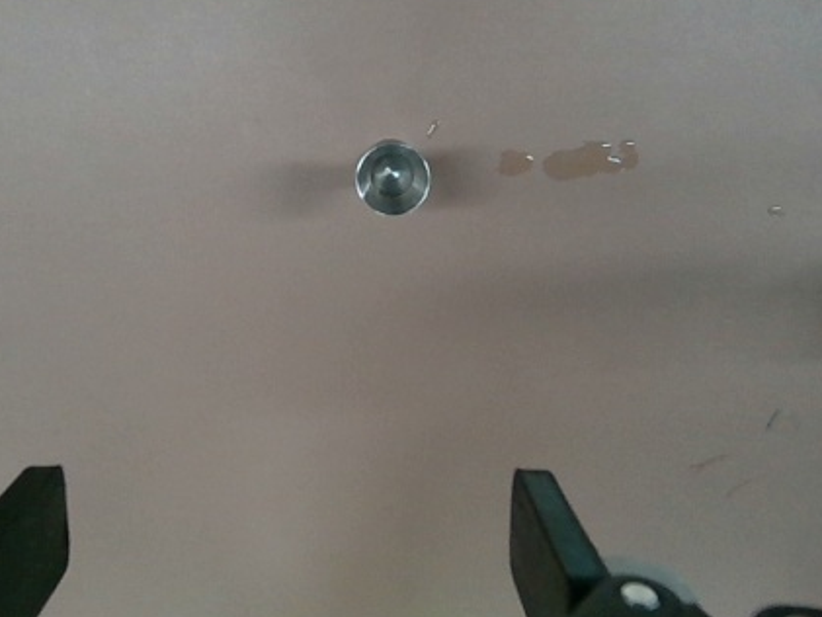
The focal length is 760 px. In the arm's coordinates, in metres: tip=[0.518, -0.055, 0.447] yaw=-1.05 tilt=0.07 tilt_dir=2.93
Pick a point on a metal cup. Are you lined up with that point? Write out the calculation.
Metal cup: pixel (393, 176)
Spot straight below the gripper: (349, 227)
Offset right in the picture ≈ 0.032 m
Offset up in the picture ≈ 0.048 m
Picture right, in the arm's axes = (cos(yaw), sin(yaw)) = (cos(-1.05), sin(-1.05)) = (0.498, -0.867)
Picture up, in the arm's axes = (-sin(yaw), cos(yaw)) = (0.867, 0.498)
Move = offset right × picture right + offset up × picture up = 0.032 × (0.498, -0.867) + 0.048 × (0.867, 0.498) = (0.058, -0.004) m
Goal = tip + move = (0.518, -0.055) + (0.058, -0.004) = (0.576, -0.059) m
Distance to move = √(0.058² + (-0.004)²) = 0.058 m
Lined up (within 0.02 m)? 0.058 ≥ 0.02, so no
